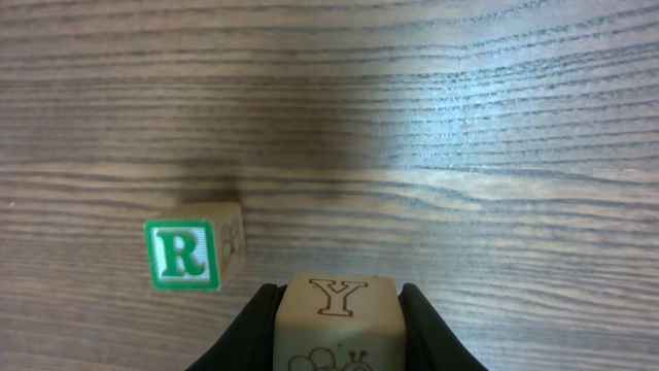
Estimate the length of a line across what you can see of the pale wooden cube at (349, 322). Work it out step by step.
Physical span ≈ 3.0 cm
Edges: (275, 322), (404, 322)
Span in the image = 404 - 275 = 129 px
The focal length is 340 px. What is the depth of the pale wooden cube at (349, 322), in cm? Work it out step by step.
Distance from the camera = focal length × physical span / span in the image = 340 × 3.0 / 129 = 7.9 cm
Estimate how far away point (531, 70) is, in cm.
13.4
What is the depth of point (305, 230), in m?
0.157
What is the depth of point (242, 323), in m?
0.070
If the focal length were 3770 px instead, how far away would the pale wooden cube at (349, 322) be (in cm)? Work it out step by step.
Distance from the camera = focal length × physical span / span in the image = 3770 × 3.0 / 129 = 87.7 cm
